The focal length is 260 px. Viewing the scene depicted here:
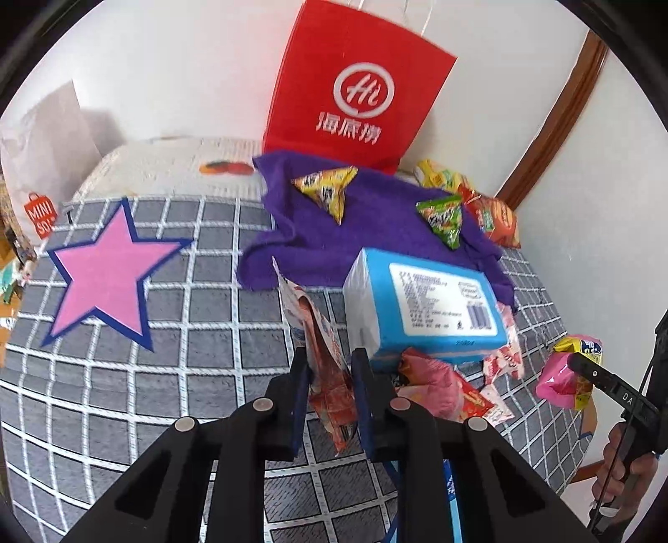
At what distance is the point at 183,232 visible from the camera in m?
0.230

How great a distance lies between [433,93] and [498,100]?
0.992ft

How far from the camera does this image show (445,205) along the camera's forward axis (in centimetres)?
34.6

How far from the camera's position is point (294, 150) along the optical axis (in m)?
0.333

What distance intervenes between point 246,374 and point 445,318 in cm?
16.1

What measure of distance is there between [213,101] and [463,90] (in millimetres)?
493

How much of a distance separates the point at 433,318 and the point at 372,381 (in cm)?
12.2

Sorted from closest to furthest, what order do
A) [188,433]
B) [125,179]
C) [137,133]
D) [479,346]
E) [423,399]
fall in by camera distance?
[188,433] → [423,399] → [479,346] → [125,179] → [137,133]

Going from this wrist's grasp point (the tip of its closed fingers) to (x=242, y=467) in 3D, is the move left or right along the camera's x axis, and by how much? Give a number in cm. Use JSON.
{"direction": "left", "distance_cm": 2.1}

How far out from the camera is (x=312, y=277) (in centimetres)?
23.4

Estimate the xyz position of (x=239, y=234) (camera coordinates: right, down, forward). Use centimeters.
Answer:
(-9.3, -5.7, 25.1)

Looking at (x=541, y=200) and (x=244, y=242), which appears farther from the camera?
(x=541, y=200)

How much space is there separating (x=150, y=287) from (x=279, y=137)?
0.879 feet

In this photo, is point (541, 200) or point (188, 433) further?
point (541, 200)

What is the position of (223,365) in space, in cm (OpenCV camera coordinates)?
(-7.9, 5.6, 17.4)

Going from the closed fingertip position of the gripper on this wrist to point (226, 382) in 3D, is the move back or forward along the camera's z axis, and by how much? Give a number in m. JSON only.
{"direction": "forward", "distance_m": 0.036}

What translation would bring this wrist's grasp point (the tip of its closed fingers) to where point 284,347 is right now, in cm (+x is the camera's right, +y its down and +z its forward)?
(-3.5, 1.1, 6.9)

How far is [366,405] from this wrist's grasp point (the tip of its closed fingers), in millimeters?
55

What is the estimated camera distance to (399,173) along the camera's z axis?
0.496 m

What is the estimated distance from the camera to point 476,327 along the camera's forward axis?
7.89 inches

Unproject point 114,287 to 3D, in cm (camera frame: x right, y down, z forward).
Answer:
(-19.5, -0.3, 17.2)

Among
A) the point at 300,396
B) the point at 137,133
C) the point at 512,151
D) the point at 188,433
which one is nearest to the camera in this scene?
the point at 188,433

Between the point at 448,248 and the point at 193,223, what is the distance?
1.160ft

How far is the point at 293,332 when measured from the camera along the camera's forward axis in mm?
203

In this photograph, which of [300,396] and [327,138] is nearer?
[300,396]

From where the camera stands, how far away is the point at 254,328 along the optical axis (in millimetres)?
200

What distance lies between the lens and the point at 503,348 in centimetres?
24.7
